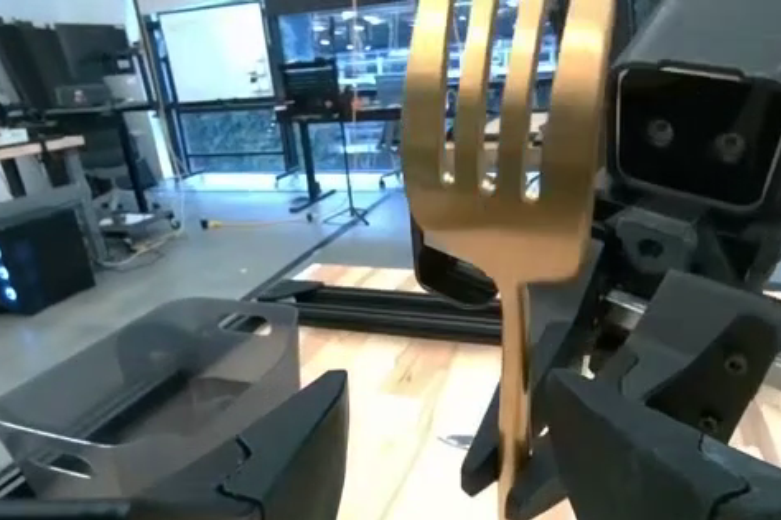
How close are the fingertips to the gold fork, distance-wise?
40 mm.
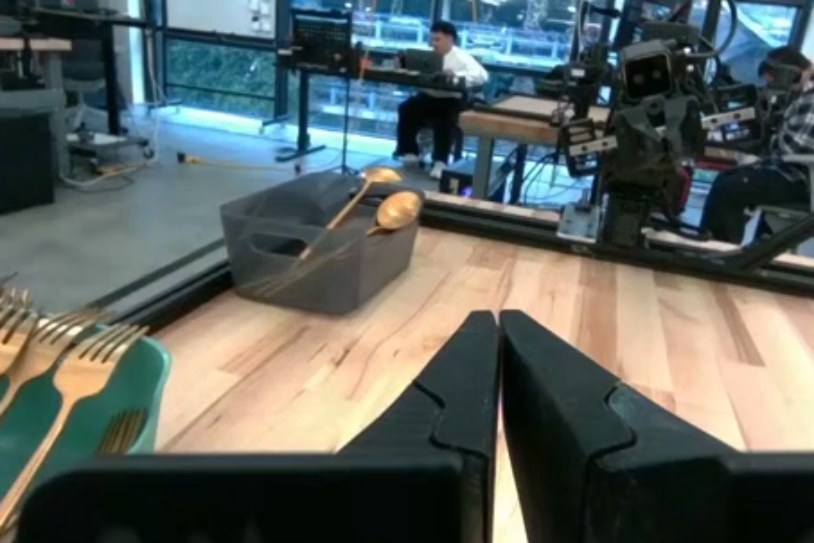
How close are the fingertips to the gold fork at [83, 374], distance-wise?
248 mm.
